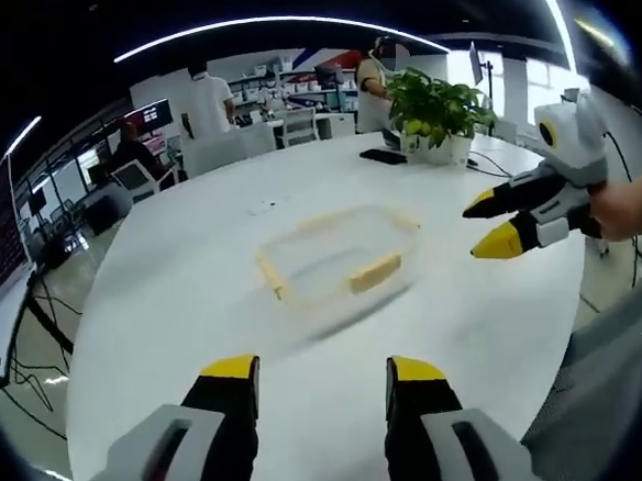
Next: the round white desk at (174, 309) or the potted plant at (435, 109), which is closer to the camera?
round white desk
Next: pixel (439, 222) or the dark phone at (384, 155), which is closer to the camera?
pixel (439, 222)
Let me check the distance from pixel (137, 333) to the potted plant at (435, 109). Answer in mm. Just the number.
882
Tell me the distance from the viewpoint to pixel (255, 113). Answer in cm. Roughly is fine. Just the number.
468
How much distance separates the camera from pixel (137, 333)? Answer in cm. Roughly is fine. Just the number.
24
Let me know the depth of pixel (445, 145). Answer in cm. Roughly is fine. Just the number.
62
